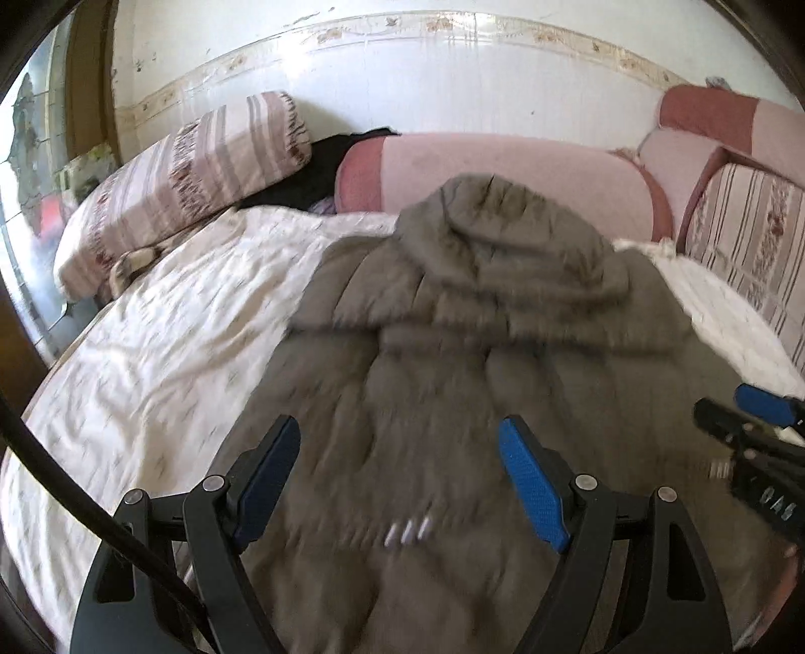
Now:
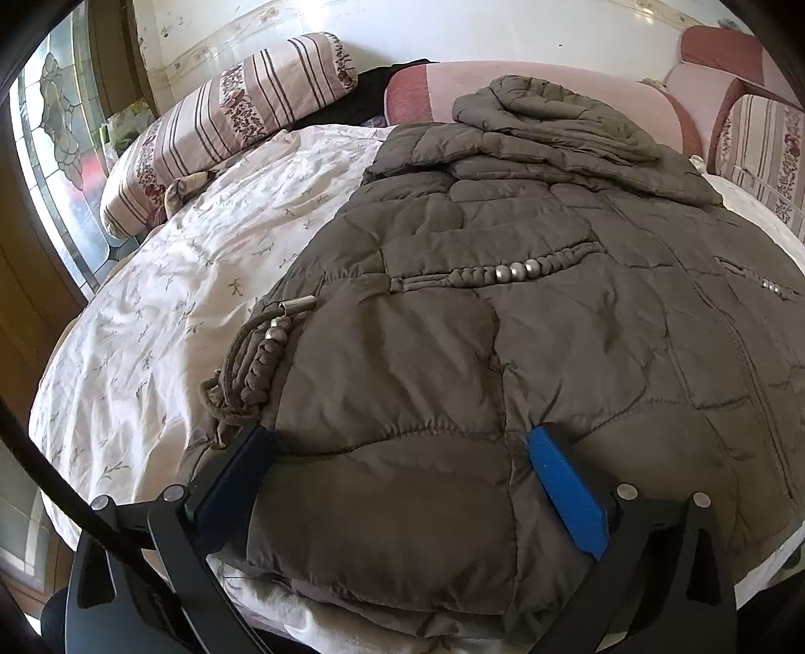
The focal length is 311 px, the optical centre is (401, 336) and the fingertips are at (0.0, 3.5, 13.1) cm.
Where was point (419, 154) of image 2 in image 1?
[340, 317]
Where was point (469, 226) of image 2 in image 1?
[374, 455]
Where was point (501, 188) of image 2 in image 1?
[424, 380]
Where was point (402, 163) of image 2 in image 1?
[323, 323]
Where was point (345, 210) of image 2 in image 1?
[253, 409]
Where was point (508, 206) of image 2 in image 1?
[424, 419]
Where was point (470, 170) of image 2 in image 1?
[396, 337]
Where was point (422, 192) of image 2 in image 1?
[334, 385]
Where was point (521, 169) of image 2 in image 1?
[454, 340]
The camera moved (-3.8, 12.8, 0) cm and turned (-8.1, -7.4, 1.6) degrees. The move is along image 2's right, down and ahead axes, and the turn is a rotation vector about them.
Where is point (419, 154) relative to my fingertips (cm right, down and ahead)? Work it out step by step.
Match in image 1: (340, 317)
Lens distortion: too large to triangulate
Depth by eye ≈ 27.9 cm
Right of the camera ≈ 1.9 cm
Down from the camera ≈ -18.6 cm
Offset = (right, down, depth) − fingertips = (1.9, -18.6, 27.9) − (0.0, 3.5, 13.1) = (1.9, -22.1, 14.8) cm
Between the fingers? no
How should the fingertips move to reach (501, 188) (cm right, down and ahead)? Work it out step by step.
Match in image 1: (424, 380)
Lens distortion: too large to triangulate
Depth by eye ≈ 23.7 cm
Right of the camera ≈ 8.7 cm
Down from the camera ≈ -12.8 cm
Offset = (right, down, depth) − fingertips = (8.7, -12.8, 23.7) − (0.0, 3.5, 13.1) = (8.7, -16.3, 10.6) cm
Between the fingers? no
